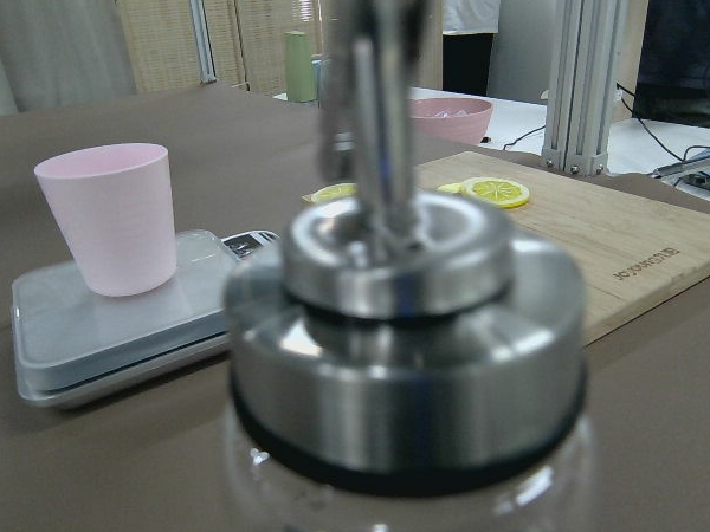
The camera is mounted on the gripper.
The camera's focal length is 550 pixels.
What's the spatial distance between the point at 101,313 and the cup at 107,215? Report lengths in cm. Round it.

approx. 6 centimetres

Given the point at 580,452 and the point at 368,427, return the one farther from the camera.

the point at 580,452

